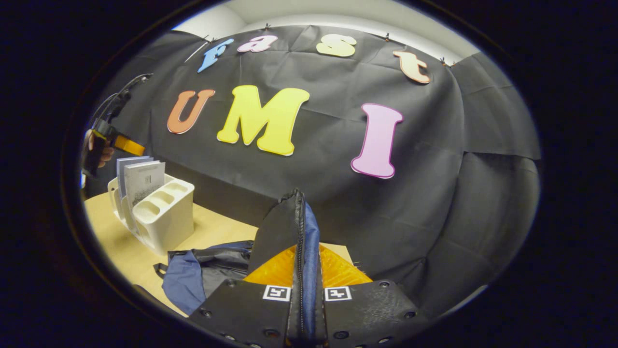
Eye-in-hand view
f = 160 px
Tell me the distance from the camera to the point at x=397, y=235.
=> 552 millimeters
Tell me the distance from the camera to the point at x=307, y=152.
=> 551 millimeters
Tell me the distance from the camera to the point at x=318, y=252.
=> 121 millimeters
Tell me the distance from the camera to the point at x=217, y=206.
=> 632 millimeters
Tell me the distance from the camera to the point at x=410, y=214.
=> 527 millimeters
Tell me the distance from the camera to the point at x=344, y=153.
=> 528 millimeters
Taking 400 millimeters as the threshold, is the point at x=412, y=240 beyond it from the camera? Reply YES or NO.
=> YES
How long would a straight line from the point at x=410, y=214 to the point at x=397, y=235 be?
=> 111 millimeters
